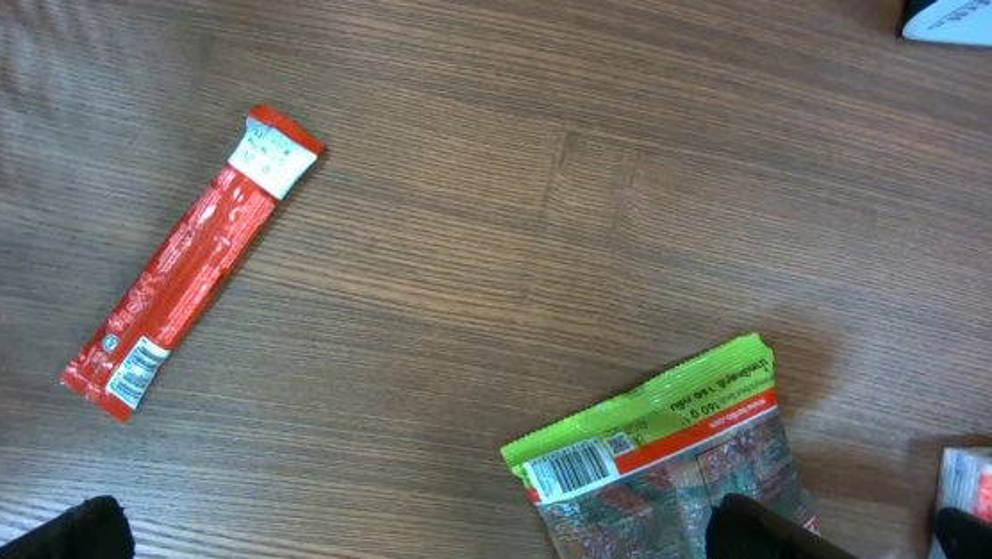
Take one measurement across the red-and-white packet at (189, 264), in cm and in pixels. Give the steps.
True size ≈ 15.2 cm
Edge pixels: (91, 399), (294, 121)
Size in pixels = sqrt((294 - 91)^2 + (399 - 121)^2) = 344 px
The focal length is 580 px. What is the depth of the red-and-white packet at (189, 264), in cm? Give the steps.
Distance = focal length * true size / size in pixels = 580 * 15.2 / 344 = 25.6 cm
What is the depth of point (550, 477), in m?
0.27
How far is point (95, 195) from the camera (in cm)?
25.2
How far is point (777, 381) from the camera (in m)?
0.30
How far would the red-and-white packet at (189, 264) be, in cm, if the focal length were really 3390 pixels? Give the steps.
Distance = focal length * true size / size in pixels = 3390 * 15.2 / 344 = 149.8 cm
